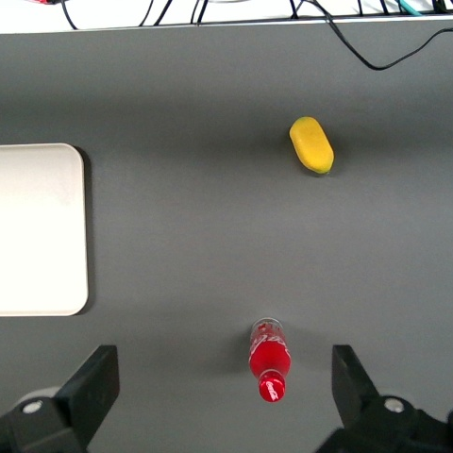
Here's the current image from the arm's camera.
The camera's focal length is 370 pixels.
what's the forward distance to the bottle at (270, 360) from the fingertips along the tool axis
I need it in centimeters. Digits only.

24.2

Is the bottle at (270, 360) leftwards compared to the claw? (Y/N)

N

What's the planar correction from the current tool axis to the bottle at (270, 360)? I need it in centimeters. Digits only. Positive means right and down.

(3.8, 13.1)

